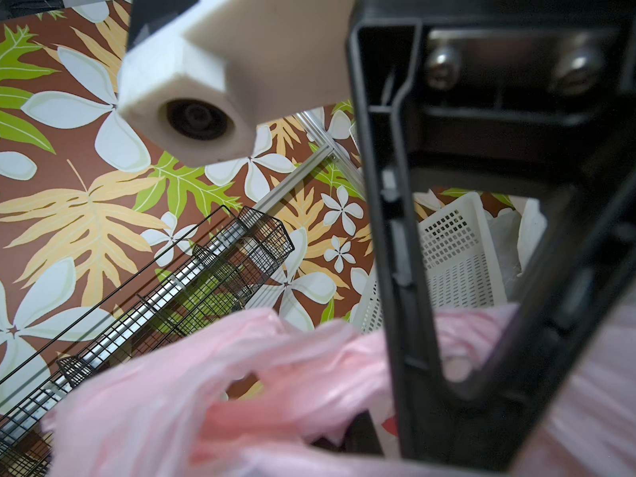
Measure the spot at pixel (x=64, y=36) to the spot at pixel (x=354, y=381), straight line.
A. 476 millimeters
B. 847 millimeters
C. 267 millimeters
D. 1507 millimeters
B.
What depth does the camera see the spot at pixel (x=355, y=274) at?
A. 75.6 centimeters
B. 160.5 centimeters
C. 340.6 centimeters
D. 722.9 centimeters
A.
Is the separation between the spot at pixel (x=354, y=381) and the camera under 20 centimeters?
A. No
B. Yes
B.
